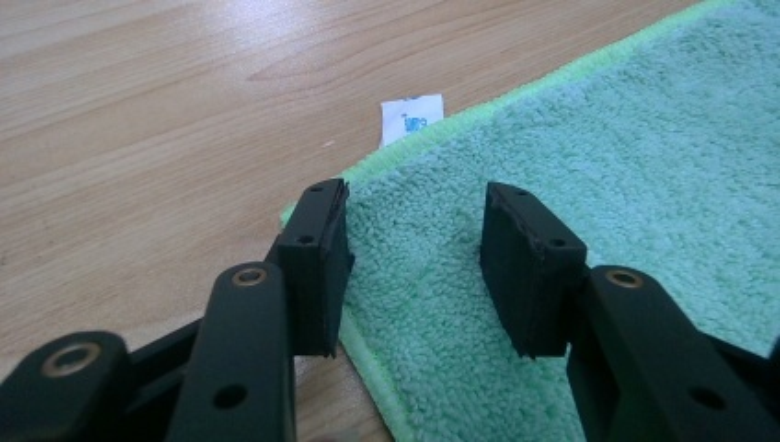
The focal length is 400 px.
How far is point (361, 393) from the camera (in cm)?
9.2
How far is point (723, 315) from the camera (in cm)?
9.8
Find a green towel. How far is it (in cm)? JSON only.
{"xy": [637, 137], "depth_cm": 12.6}
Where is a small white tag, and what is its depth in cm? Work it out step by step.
Position in the image: (411, 115)
Endpoints: (383, 124), (441, 114)
Span in the image = sqrt((441 - 383)**2 + (124 - 114)**2) = 59 px
Actual span ~ 2.0 cm
Distance from the camera = focal length * actual span / span in the image = 400 * 2.0 / 59 = 13.6 cm
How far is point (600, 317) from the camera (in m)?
0.06
